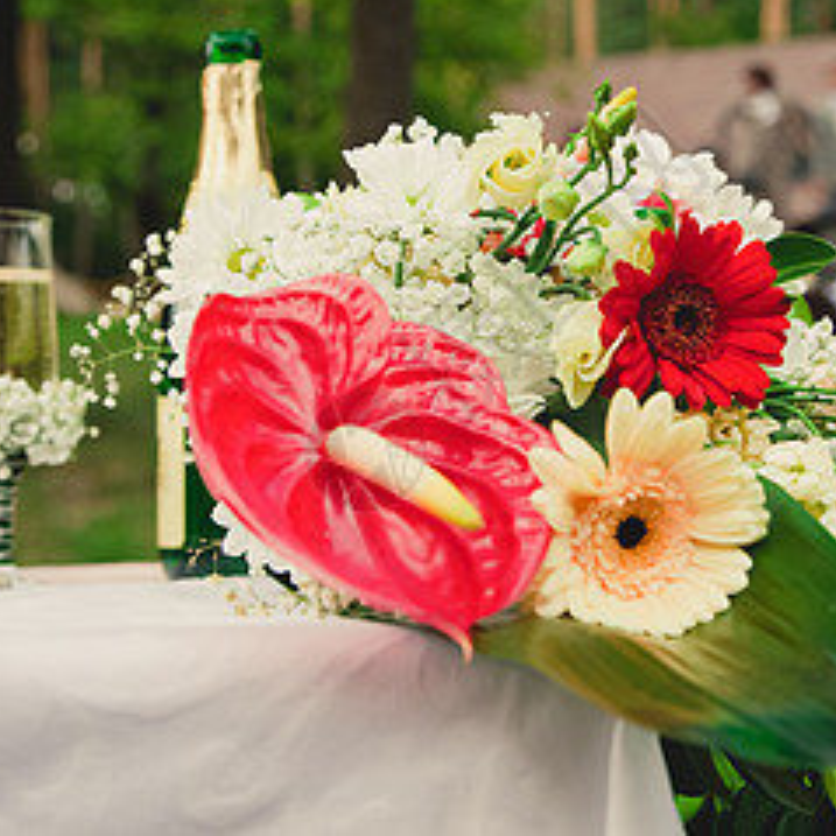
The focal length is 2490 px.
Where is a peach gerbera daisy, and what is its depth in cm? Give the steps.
Position in the image: (645, 522)
Edge pixels: (599, 620), (690, 418)
Size in pixels = sqrt((690 - 599)^2 + (620 - 418)^2) = 222 px
Physical size: about 8.6 cm
Distance = focal length * physical size / size in pixels = 2490 * 8.6 / 222 = 96.5 cm
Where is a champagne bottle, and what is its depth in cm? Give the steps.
Position in the image: (215, 180)
Edge pixels: (180, 571), (236, 33)
Size in pixels = sqrt((236 - 180)^2 + (571 - 33)^2) = 541 px
Physical size: about 29.3 cm
Distance = focal length * physical size / size in pixels = 2490 * 29.3 / 541 = 134.9 cm
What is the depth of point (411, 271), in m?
1.06
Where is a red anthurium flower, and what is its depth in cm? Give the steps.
Position in the image: (365, 449)
Edge pixels: (201, 313), (526, 585)
Size in pixels = sqrt((526 - 201)^2 + (585 - 313)^2) = 424 px
Physical size: about 16.7 cm
Distance = focal length * physical size / size in pixels = 2490 * 16.7 / 424 = 98.1 cm
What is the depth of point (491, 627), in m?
0.95
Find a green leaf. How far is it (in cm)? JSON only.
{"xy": [743, 655], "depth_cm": 91.7}
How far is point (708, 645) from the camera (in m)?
0.93
